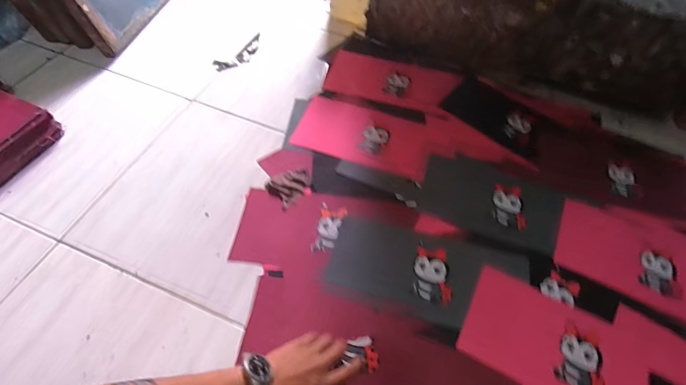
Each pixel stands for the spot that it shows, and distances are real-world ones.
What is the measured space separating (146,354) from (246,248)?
21.4cm

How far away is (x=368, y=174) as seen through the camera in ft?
2.43

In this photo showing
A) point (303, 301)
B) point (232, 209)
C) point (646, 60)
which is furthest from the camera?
point (646, 60)

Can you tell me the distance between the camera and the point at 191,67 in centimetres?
87.6

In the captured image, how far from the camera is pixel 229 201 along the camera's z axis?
2.261 ft

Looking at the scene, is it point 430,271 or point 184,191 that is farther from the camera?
point 184,191

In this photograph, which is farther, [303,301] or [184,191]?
[184,191]

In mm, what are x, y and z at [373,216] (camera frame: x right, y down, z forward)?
(59, 47, 708)

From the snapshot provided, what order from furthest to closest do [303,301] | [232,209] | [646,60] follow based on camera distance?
[646,60], [232,209], [303,301]

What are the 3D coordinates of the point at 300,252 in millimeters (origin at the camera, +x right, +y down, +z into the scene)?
(-76, 107, 642)

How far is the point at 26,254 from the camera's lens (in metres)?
0.61

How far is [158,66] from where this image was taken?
874 millimetres

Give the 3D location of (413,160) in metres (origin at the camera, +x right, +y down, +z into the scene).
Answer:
(0.145, -0.066, 0.745)

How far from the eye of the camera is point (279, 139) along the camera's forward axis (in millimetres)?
776

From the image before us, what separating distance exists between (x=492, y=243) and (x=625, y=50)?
1.709 ft

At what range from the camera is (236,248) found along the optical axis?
0.64 metres

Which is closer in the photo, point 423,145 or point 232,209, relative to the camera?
point 232,209

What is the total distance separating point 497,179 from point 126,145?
2.512 feet

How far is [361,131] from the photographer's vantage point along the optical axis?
0.80 meters

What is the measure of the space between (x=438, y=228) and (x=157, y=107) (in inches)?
26.10

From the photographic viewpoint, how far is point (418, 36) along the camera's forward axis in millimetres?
916

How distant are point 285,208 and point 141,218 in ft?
0.85

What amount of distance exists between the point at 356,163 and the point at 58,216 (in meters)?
0.56
